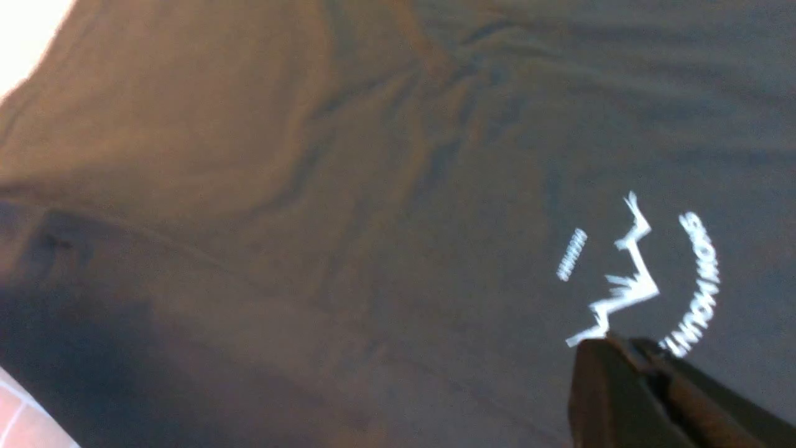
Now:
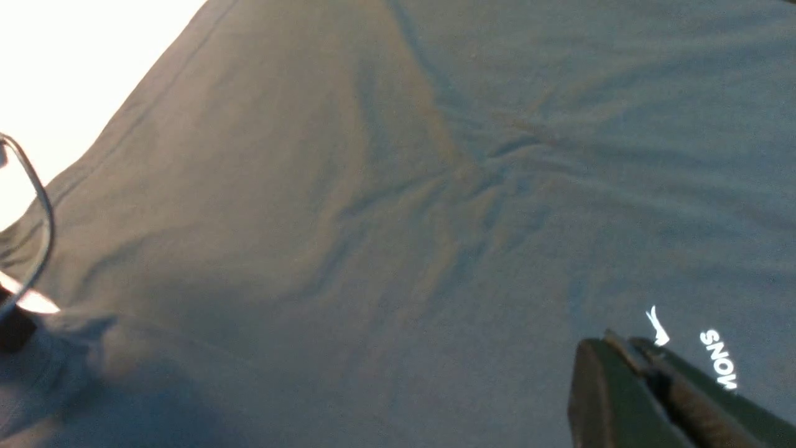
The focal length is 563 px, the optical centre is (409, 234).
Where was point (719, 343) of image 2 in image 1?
[700, 229]
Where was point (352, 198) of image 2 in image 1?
[319, 99]
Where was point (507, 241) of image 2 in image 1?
[483, 135]
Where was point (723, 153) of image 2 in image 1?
[708, 25]
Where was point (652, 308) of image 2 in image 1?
[631, 196]
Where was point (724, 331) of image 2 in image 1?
[705, 215]
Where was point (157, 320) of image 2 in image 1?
[131, 238]
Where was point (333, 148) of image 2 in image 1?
[295, 46]
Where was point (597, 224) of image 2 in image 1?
[576, 111]
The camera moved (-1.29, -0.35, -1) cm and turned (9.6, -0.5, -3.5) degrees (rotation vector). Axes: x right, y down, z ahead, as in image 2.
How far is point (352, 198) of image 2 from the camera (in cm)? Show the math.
Match in image 1: (319, 99)
Lens distortion: small
Corrected for the turn = (319, 99) rotated by (-9.6, 0.5, 3.5) degrees = (332, 191)
Parallax in x = 332 − 352 = -20 px
Pixels from centre = 332 − 409 = -77 px
Depth = (focal length × move right − pixels from centre × move ahead) / parallax = (563 × (-1.29) − (-77) × (-1)) / (-20) = (-726.27 − 77) / (-20) = -803.27 / (-20) = 40.2 cm
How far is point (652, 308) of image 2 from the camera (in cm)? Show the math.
Match in image 1: (631, 196)
Lens distortion: small
Corrected for the turn = (631, 196) rotated by (-9.6, 0.5, 3.5) degrees = (637, 304)
Parallax in x = 637 − 652 = -15 px
Pixels from centre = 637 − 409 = 228 px
Depth = (focal length × move right − pixels from centre × move ahead) / parallax = (563 × (-1.29) − 228 × (-1)) / (-15) = (-726.27 − (-228)) / (-15) = -498.27 / (-15) = 33.2 cm
